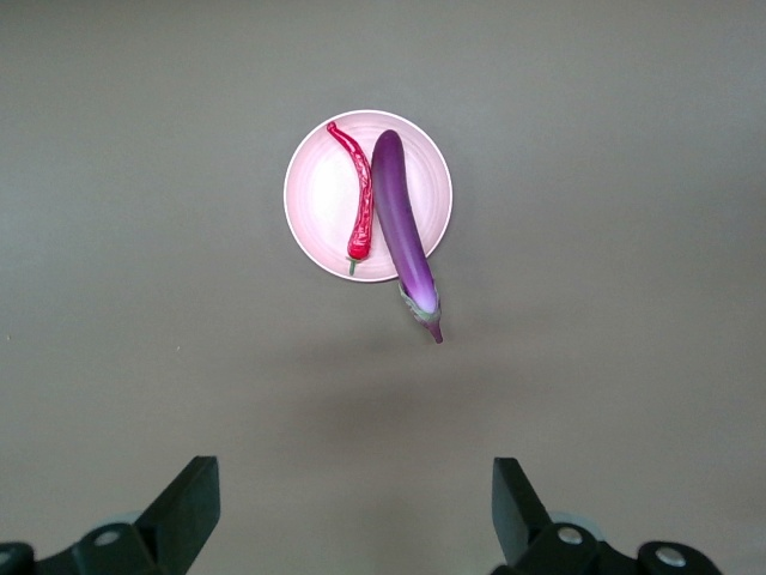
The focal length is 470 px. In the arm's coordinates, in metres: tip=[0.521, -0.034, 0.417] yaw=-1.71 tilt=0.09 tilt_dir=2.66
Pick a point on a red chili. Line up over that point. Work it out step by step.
Red chili: pixel (360, 240)
Spot straight below the gripper: (388, 285)
Error right in the image ≈ -0.032 m
Error up in the image ≈ 0.057 m
Image right, in the arm's axes = (cos(yaw), sin(yaw)) = (cos(-1.71), sin(-1.71)) = (-0.139, -0.990)
Image up, in the arm's axes = (-sin(yaw), cos(yaw)) = (0.990, -0.139)
Move = error right × image right + error up × image up = -0.032 × (-0.139, -0.990) + 0.057 × (0.990, -0.139) = (0.061, 0.024) m
Target = tip + move = (0.521, -0.034) + (0.061, 0.024) = (0.582, -0.010) m
Distance to move = √(0.061² + 0.024²) = 0.066 m
Already lined up (within 0.02 m)? 0.066 ≥ 0.02, so no
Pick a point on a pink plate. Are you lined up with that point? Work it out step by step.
Pink plate: pixel (320, 180)
Spot straight below the gripper: (388, 285)
Error right in the image ≈ -0.080 m
Error up in the image ≈ 0.128 m
Image right, in the arm's axes = (cos(yaw), sin(yaw)) = (cos(-1.71), sin(-1.71)) = (-0.139, -0.990)
Image up, in the arm's axes = (-sin(yaw), cos(yaw)) = (0.990, -0.139)
Move = error right × image right + error up × image up = -0.080 × (-0.139, -0.990) + 0.128 × (0.990, -0.139) = (0.138, 0.061) m
Target = tip + move = (0.521, -0.034) + (0.138, 0.061) = (0.659, 0.027) m
Distance to move = √(0.138² + 0.061²) = 0.151 m
Lined up (within 0.02 m)? 0.151 ≥ 0.02, so no
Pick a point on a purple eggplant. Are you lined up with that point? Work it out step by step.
Purple eggplant: pixel (389, 174)
Spot straight below the gripper: (388, 285)
Error right in the image ≈ 0.004 m
Error up in the image ≈ 0.131 m
Image right, in the arm's axes = (cos(yaw), sin(yaw)) = (cos(-1.71), sin(-1.71)) = (-0.139, -0.990)
Image up, in the arm's axes = (-sin(yaw), cos(yaw)) = (0.990, -0.139)
Move = error right × image right + error up × image up = 0.004 × (-0.139, -0.990) + 0.131 × (0.990, -0.139) = (0.129, -0.022) m
Target = tip + move = (0.521, -0.034) + (0.129, -0.022) = (0.650, -0.056) m
Distance to move = √(0.129² + (-0.022)²) = 0.131 m
Lined up (within 0.02 m)? 0.131 ≥ 0.02, so no
